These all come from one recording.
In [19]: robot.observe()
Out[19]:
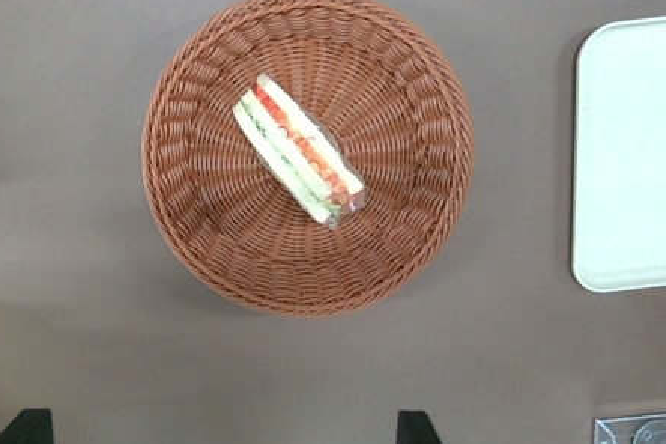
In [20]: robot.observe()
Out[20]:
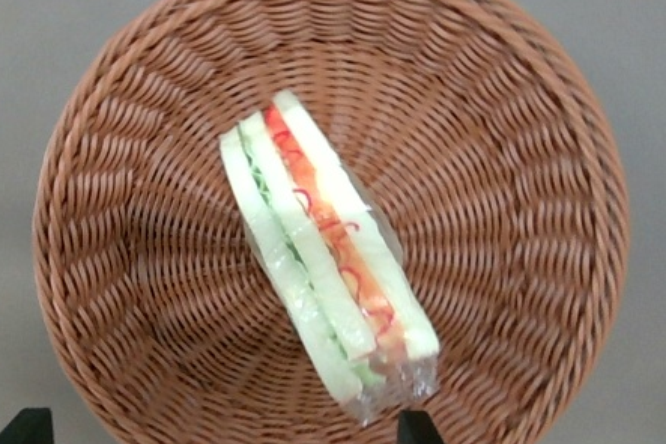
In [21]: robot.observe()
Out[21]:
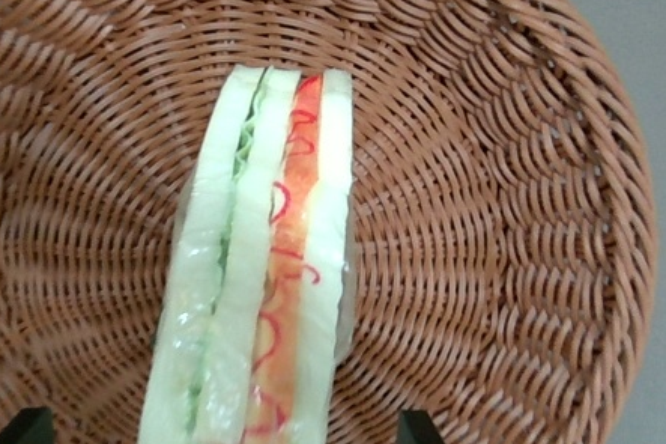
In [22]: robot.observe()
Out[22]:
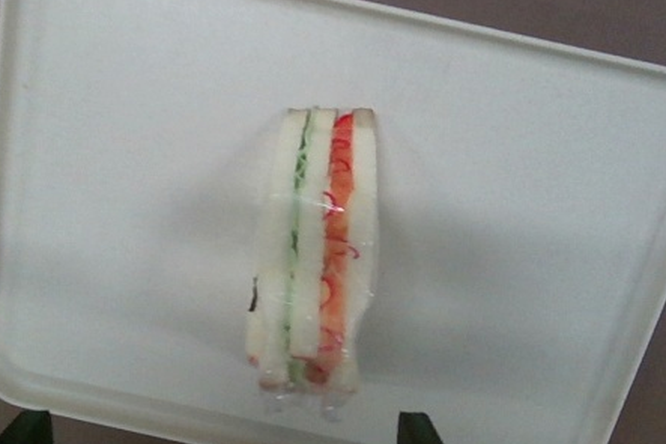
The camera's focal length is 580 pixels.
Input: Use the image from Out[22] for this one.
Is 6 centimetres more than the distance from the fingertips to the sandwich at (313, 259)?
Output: no
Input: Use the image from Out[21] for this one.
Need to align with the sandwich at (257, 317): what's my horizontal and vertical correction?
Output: right by 0.8 centimetres, up by 2.9 centimetres
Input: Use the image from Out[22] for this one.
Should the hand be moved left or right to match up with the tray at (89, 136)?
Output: left
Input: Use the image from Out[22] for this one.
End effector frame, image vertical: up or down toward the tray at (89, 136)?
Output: up
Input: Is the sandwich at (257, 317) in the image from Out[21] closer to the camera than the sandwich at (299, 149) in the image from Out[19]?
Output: yes
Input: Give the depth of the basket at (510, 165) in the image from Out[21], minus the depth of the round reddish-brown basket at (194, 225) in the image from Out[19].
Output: -32.1 centimetres
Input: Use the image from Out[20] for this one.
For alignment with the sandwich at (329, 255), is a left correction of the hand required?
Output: no
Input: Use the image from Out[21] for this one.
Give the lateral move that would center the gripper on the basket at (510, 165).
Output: right by 10.9 centimetres
